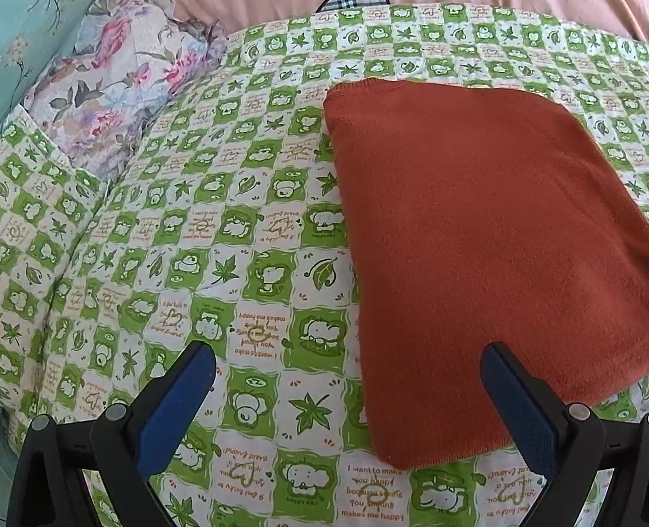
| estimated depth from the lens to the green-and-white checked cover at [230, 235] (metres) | 0.27 |
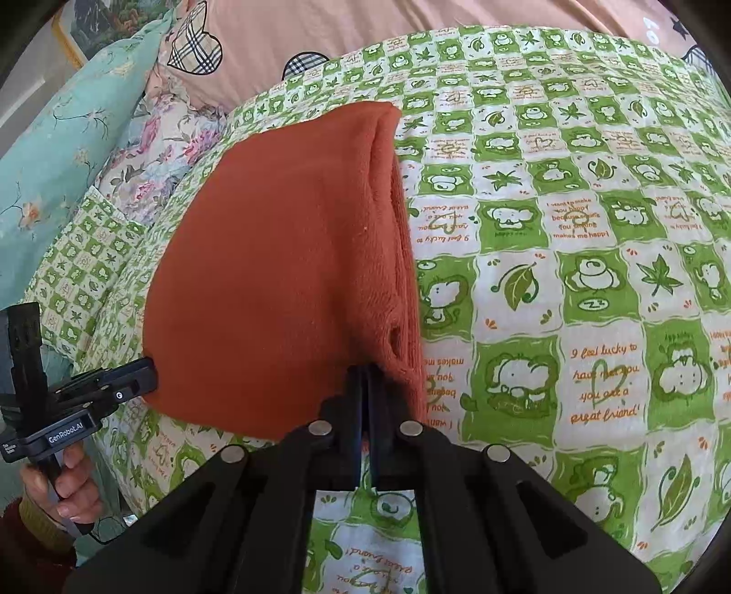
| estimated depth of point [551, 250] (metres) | 0.12 |
